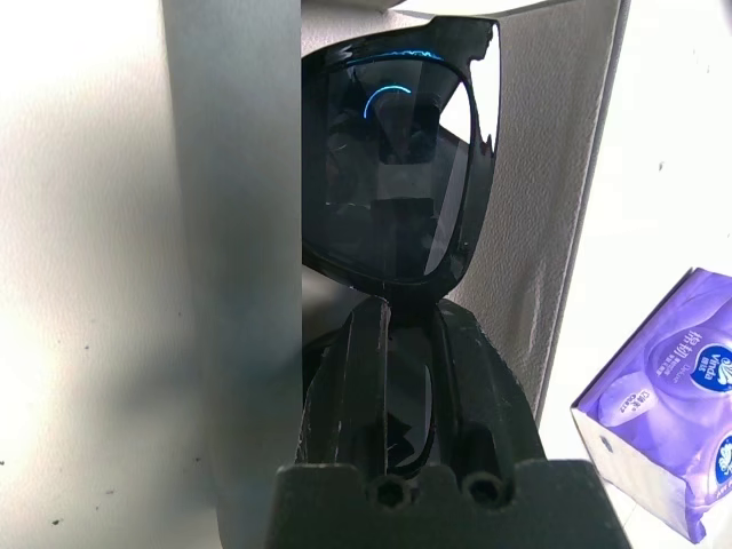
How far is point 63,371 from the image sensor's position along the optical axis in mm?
108

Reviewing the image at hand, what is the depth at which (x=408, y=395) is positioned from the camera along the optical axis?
0.398 feet

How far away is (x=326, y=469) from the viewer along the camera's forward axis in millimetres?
61

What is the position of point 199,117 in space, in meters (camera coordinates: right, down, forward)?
(-0.032, -0.031, 0.088)

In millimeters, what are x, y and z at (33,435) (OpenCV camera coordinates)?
(-81, 40, 109)

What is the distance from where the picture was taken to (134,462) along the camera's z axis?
0.13 metres

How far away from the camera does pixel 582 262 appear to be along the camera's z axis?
210 mm

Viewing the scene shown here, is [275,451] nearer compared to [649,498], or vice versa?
[275,451]

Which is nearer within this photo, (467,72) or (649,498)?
(467,72)

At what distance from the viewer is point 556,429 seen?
0.819ft

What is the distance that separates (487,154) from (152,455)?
0.403 feet

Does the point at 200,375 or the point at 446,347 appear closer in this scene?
the point at 446,347

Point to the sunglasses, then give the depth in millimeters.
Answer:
(389, 195), 112 millimeters

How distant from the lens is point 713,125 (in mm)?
230

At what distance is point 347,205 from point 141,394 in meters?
0.07

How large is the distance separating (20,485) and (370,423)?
0.10m

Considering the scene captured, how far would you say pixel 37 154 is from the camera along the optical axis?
9.2cm
